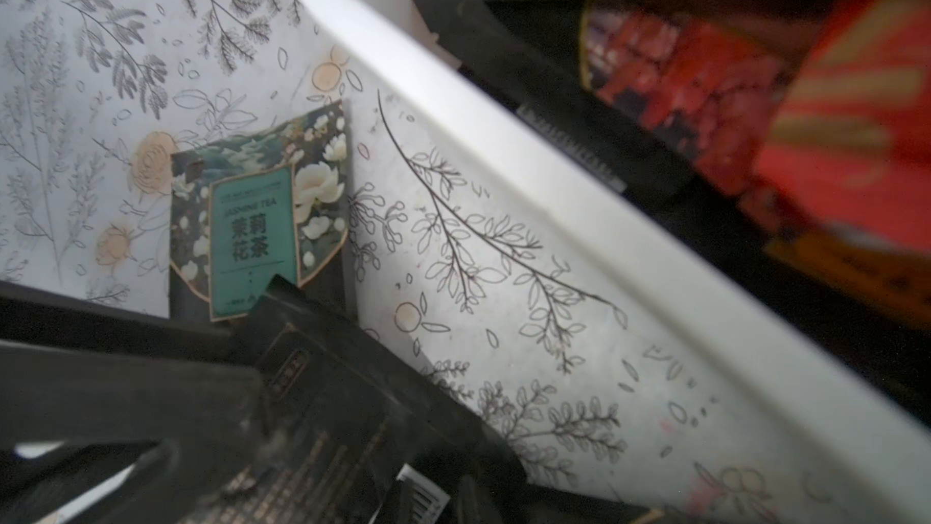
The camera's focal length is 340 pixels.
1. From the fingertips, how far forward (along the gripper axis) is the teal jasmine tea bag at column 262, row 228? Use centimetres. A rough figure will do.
6
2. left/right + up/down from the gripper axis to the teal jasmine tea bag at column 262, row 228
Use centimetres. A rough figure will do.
left: 6; up: 5
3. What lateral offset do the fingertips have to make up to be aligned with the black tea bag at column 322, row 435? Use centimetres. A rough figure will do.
left: 3
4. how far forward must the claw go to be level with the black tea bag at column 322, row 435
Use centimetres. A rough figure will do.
1
